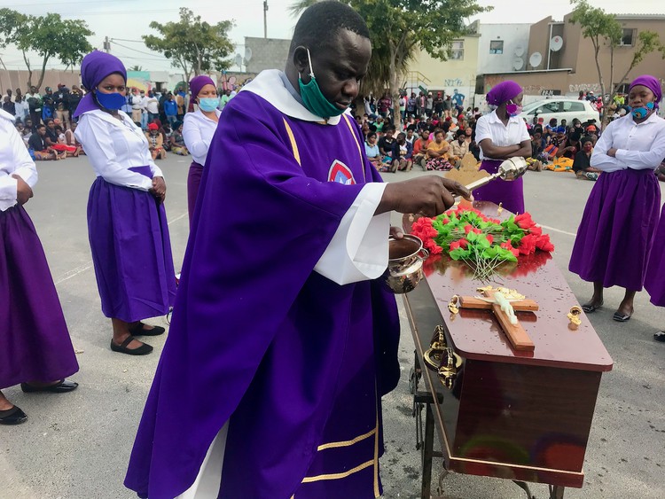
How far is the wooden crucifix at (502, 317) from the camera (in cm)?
220.1
